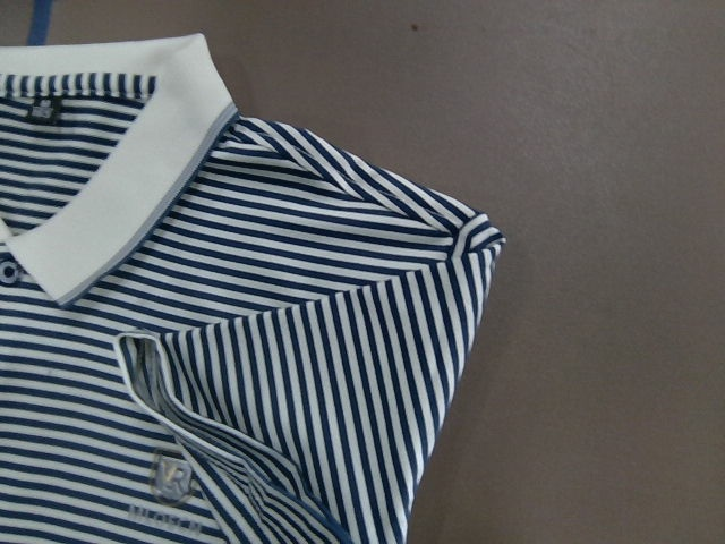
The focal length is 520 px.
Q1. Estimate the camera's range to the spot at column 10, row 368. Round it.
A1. 0.22 metres

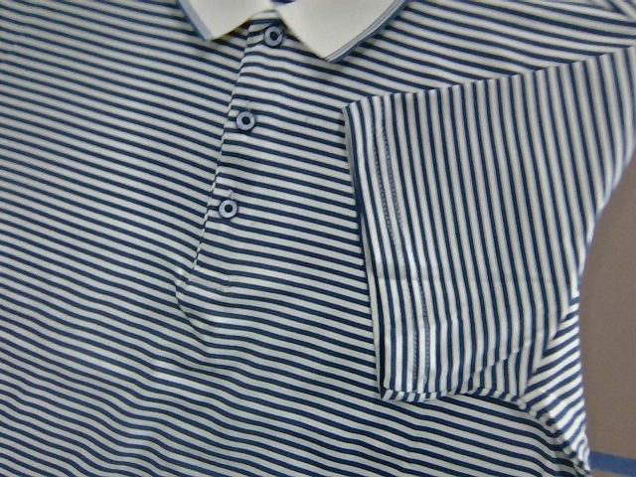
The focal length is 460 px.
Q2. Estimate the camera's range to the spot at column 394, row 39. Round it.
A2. 0.25 metres

